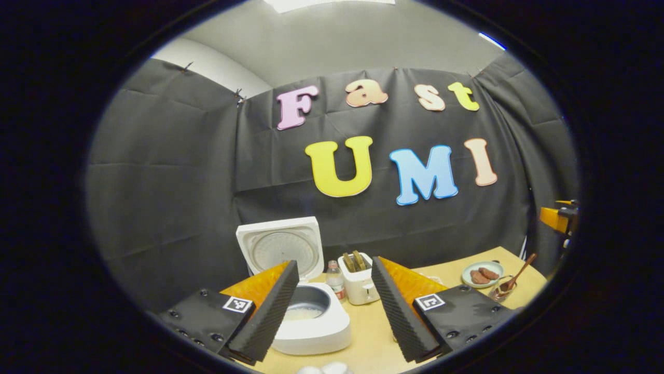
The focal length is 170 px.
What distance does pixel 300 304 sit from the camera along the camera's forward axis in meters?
0.46

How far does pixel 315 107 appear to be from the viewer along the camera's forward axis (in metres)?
0.95

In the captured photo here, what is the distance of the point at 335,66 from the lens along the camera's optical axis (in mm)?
2098

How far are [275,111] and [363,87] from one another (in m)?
0.63

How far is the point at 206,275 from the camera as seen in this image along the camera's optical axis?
578 mm

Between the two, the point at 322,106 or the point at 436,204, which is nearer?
the point at 436,204

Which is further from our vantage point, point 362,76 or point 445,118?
point 362,76

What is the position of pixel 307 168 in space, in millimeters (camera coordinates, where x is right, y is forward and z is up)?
(-143, 918, 134)

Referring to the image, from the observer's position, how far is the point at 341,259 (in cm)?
66.0

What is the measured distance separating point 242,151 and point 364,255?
42.13 inches

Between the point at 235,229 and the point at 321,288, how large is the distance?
0.75 metres

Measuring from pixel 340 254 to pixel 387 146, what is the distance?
729mm

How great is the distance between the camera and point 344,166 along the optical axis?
2.888ft

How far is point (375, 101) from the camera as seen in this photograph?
850 mm

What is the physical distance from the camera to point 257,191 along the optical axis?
38.15 inches

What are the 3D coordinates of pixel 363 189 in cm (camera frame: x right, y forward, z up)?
(16.2, 84.6, -0.5)

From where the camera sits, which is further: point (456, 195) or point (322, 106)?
point (322, 106)
